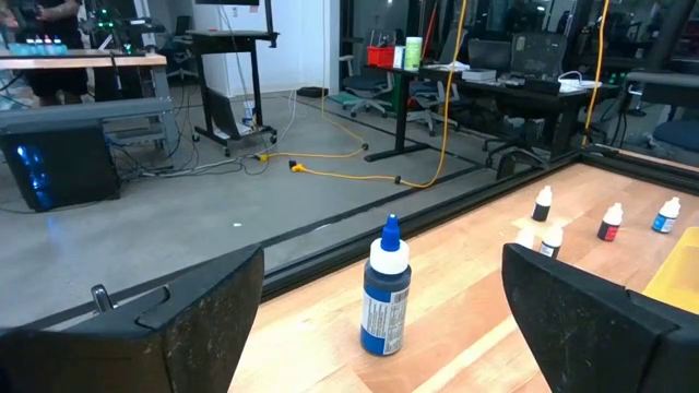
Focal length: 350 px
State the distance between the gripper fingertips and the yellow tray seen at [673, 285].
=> 34.2 centimeters in a straight line.
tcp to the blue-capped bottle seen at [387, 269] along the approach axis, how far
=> I'd say 11.7 centimeters.
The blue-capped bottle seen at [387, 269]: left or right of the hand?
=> Should be right.
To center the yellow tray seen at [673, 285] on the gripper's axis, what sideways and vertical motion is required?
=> Move 27.2 centimeters right and 12.0 centimeters down.
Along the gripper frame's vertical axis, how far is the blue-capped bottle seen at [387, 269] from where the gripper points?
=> 7.3 centimeters down in the wrist view.
